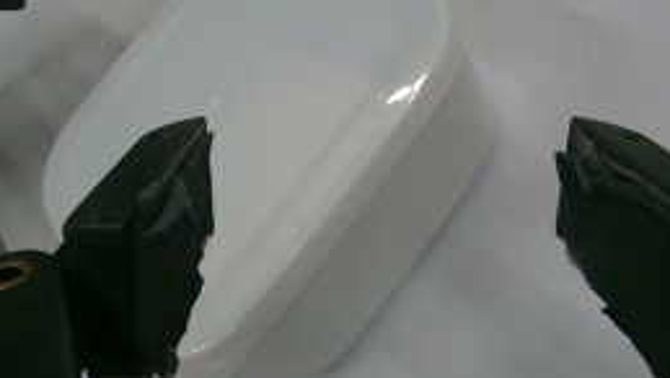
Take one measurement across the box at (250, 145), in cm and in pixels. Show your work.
Actual size ≈ 12.2 cm
Endpoints: (129, 44), (405, 274)
Size in pixels = √((405 - 129)² + (274 - 44)²) = 359 px
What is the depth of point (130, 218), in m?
0.073
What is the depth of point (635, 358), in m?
0.144
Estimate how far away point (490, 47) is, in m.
0.207
